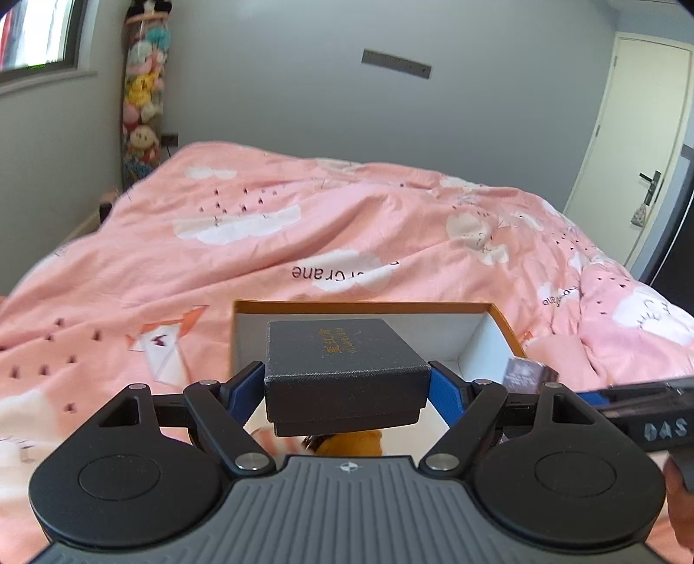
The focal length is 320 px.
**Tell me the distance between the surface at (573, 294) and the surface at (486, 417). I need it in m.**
0.76

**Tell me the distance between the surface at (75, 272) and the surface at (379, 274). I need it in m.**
0.46

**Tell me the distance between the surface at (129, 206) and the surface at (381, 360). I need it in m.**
0.67

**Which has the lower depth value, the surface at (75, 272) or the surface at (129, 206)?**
surface at (75, 272)

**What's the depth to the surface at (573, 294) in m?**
0.65

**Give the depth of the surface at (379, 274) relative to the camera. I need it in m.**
0.50

